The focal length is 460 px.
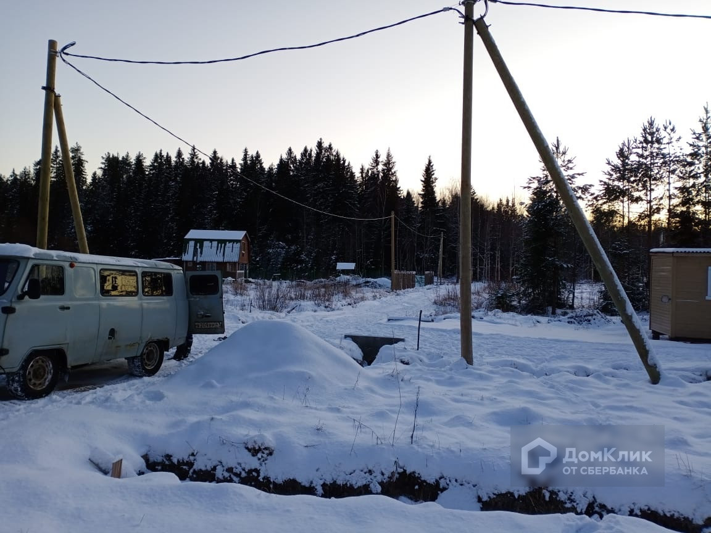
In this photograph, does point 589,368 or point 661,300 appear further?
point 661,300

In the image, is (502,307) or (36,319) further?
(502,307)

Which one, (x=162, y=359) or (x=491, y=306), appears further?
(x=491, y=306)

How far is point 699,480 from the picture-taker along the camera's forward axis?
3963 mm

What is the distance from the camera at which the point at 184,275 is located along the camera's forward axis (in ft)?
33.7

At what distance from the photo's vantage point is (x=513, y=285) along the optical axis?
24.0 meters

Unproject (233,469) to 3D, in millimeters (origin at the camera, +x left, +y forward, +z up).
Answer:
(1223, 4648, -2034)

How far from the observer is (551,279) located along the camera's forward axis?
20.8 meters

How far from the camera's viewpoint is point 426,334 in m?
13.2

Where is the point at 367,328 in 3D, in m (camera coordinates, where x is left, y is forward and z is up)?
(-0.38, 14.75, -1.97)

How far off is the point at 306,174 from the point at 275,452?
66.2m

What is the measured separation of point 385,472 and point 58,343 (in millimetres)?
5263

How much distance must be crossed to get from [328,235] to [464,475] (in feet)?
191

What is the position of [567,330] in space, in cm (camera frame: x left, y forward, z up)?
(-695, 1519, -209)

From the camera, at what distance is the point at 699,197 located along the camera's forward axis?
27.3 m

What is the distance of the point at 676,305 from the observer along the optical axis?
1245cm

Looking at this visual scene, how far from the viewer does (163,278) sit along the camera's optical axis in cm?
939

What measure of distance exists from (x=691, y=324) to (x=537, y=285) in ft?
28.1

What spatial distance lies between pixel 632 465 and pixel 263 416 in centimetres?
393

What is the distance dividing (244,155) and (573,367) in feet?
237

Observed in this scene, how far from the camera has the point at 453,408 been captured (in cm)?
609

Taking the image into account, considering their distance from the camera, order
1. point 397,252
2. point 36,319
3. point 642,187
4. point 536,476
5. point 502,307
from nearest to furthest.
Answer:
point 536,476 → point 36,319 → point 502,307 → point 642,187 → point 397,252

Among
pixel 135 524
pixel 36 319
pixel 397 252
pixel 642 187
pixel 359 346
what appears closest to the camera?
pixel 135 524
